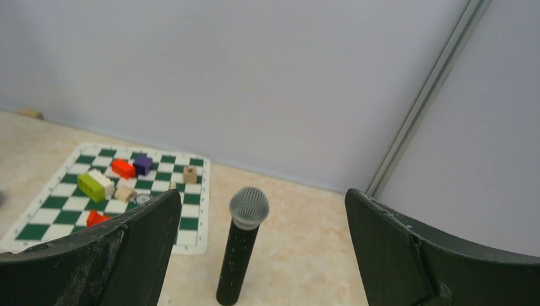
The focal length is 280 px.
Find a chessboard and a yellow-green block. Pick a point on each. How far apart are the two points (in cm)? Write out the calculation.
Chessboard: pixel (53, 218), depth ≈ 50.3 cm
Yellow-green block: pixel (90, 187), depth ≈ 54.9 cm
Offset across the image ≈ 6.5 cm
Depth offset = 54.9 - 50.3 = 4.6 cm
Total distance = √(offset across the image² + depth offset²) = √(6.5² + 4.6²) = 8.0 cm
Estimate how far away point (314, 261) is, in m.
0.565
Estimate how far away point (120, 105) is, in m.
0.741
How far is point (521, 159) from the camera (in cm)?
38.2
